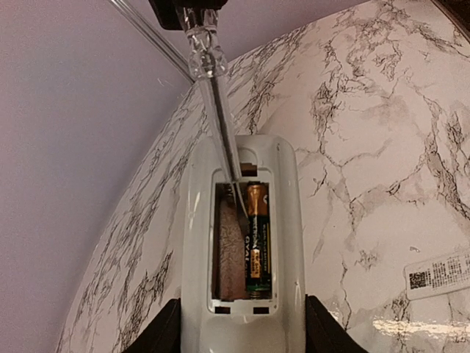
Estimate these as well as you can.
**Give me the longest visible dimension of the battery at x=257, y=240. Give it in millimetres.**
45 millimetres.

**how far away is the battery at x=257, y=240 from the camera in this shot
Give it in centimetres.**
9.1 centimetres.

